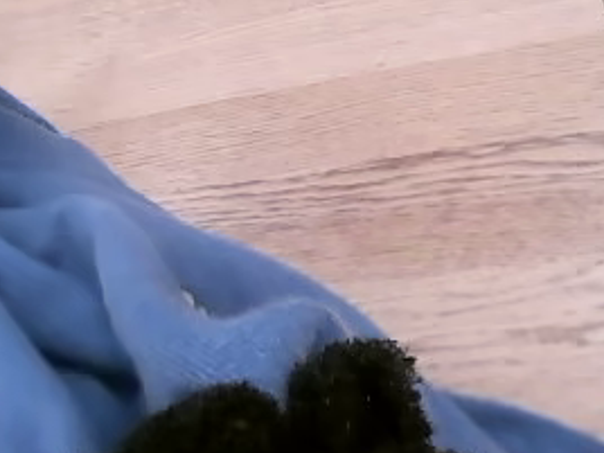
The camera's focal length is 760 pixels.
Query: Find the depth of the point at x=215, y=152. [mm] Number only.
Result: 455
Query: Tell me how far into the scene the point at x=517, y=433 sits, measured from the camera. [mm] Number only.
Result: 344
Query: What is the true 3D distance from the point at x=70, y=131 to the point at x=386, y=235, in mm? Number only.
Result: 228
Query: Quick check: how far is the point at x=215, y=152 from the point at x=478, y=298, in mm? Number only.
Result: 172
Query: Checking: how far is the point at x=526, y=57 from the point at x=188, y=16, in mm? Number only.
Result: 228
